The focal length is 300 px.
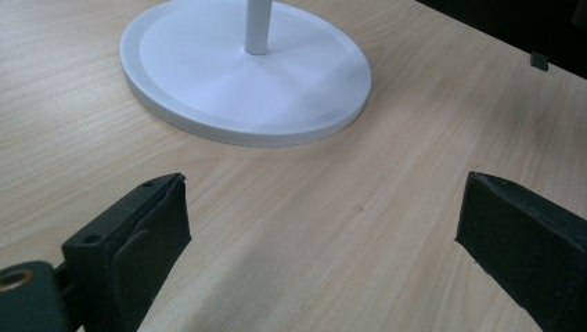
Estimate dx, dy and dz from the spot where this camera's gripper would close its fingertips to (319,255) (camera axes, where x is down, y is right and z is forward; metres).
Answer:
(0.041, 0.004, 0.050)

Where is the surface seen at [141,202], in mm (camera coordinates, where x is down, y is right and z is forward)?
(9, -37, 74)

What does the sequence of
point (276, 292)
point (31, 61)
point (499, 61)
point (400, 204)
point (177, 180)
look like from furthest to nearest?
point (499, 61) → point (31, 61) → point (400, 204) → point (276, 292) → point (177, 180)

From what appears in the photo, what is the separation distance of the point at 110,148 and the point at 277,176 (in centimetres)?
10.3

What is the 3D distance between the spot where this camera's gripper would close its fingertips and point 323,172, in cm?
8.9

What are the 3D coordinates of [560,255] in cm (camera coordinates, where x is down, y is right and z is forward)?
(1.8, 5.4, 6.1)

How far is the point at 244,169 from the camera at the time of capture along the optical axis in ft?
0.625

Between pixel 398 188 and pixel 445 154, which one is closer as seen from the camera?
pixel 398 188

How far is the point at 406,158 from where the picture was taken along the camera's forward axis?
0.226 meters

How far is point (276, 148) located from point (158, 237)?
13.5cm

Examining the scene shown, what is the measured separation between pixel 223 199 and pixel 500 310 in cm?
16.5

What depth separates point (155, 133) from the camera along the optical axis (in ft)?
0.643

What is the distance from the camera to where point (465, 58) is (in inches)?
14.06

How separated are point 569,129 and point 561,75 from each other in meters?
0.131

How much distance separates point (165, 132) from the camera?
19.8 centimetres

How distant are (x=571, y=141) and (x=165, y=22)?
392 millimetres

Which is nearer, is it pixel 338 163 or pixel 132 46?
pixel 338 163

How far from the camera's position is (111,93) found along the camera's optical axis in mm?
211

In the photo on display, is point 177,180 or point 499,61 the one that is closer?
point 177,180

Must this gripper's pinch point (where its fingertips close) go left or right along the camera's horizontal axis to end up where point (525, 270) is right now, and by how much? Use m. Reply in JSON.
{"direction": "right", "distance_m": 0.044}

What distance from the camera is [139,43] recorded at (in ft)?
0.772

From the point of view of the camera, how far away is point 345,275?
15.9cm

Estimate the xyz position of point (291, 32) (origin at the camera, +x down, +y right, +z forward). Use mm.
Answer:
(-130, -2, 291)

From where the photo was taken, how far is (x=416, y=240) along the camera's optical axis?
0.181 meters

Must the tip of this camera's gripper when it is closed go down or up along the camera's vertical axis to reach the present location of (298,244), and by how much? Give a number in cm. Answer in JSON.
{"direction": "down", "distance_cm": 3.5}

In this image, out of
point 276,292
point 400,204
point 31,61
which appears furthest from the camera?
point 31,61

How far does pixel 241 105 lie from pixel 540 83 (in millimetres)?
364
